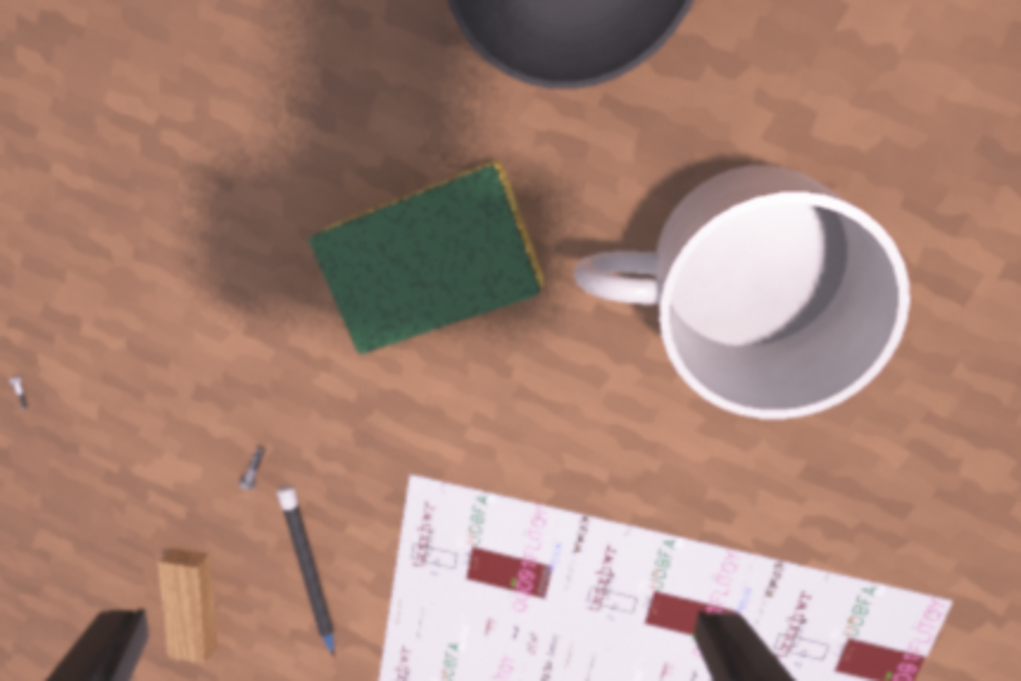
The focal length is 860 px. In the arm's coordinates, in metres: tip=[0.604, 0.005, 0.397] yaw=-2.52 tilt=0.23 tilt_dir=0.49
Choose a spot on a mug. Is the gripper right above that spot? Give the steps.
Mug: at (767, 291)
Where the gripper would land: (559, 252)
Gap right in the picture ≈ 0.100 m
Gap up in the picture ≈ -0.011 m
Picture right, in the arm's axes = (cos(yaw), sin(yaw)) = (cos(-2.52), sin(-2.52)) = (-0.813, -0.582)
Picture up, in the arm's axes = (-sin(yaw), cos(yaw)) = (0.582, -0.813)
Move = gap right × picture right + gap up × picture up = 0.100 × (-0.813, -0.582) + (-0.011) × (0.582, -0.813) = (-0.088, -0.049) m
Goal = tip + move = (0.604, 0.005) + (-0.088, -0.049) = (0.516, -0.044) m
Length of the move = √((-0.088)² + (-0.049)²) = 0.101 m
Lined up (within 0.02 m)? 0.101 ≥ 0.02, so no
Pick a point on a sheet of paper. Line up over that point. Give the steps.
Sheet of paper: at (612, 663)
Where the gripper would land: (559, 252)
Gap right in the picture ≈ 0.050 m
Gap up in the picture ≈ -0.245 m
Picture right, in the arm's axes = (cos(yaw), sin(yaw)) = (cos(-2.52), sin(-2.52)) = (-0.813, -0.582)
Picture up, in the arm's axes = (-sin(yaw), cos(yaw)) = (0.582, -0.813)
Move = gap right × picture right + gap up × picture up = 0.050 × (-0.813, -0.582) + (-0.245) × (0.582, -0.813) = (-0.183, 0.170) m
Goal = tip + move = (0.604, 0.005) + (-0.183, 0.170) = (0.421, 0.175) m
Length of the move = √((-0.183)² + 0.170²) = 0.250 m
Already lined up (within 0.02 m)? 0.250 ≥ 0.02, so no
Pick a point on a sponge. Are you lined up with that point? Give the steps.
Sponge: at (429, 258)
Where the gripper would land: (559, 252)
Gap right in the picture ≈ -0.061 m
Gap up in the picture ≈ -0.002 m
Picture right, in the arm's axes = (cos(yaw), sin(yaw)) = (cos(-2.52), sin(-2.52)) = (-0.813, -0.582)
Picture up, in the arm's axes = (-sin(yaw), cos(yaw)) = (0.582, -0.813)
Move = gap right × picture right + gap up × picture up = -0.061 × (-0.813, -0.582) + (-0.002) × (0.582, -0.813) = (0.048, 0.037) m
Goal = tip + move = (0.604, 0.005) + (0.048, 0.037) = (0.652, 0.042) m
Length of the move = √(0.048² + 0.037²) = 0.061 m
Lined up (within 0.02 m)? 0.061 ≥ 0.02, so no
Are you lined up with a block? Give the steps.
Block: at (189, 605)
Where the gripper would land: (559, 252)
Gap right in the picture ≈ -0.217 m
Gap up in the picture ≈ -0.237 m
Picture right, in the arm's axes = (cos(yaw), sin(yaw)) = (cos(-2.52), sin(-2.52)) = (-0.813, -0.582)
Picture up, in the arm's axes = (-sin(yaw), cos(yaw)) = (0.582, -0.813)
Move = gap right × picture right + gap up × picture up = -0.217 × (-0.813, -0.582) + (-0.237) × (0.582, -0.813) = (0.038, 0.319) m
Goal = tip + move = (0.604, 0.005) + (0.038, 0.319) = (0.642, 0.324) m
Length of the move = √(0.038² + 0.319²) = 0.321 m
Lined up (within 0.02 m)? 0.321 ≥ 0.02, so no
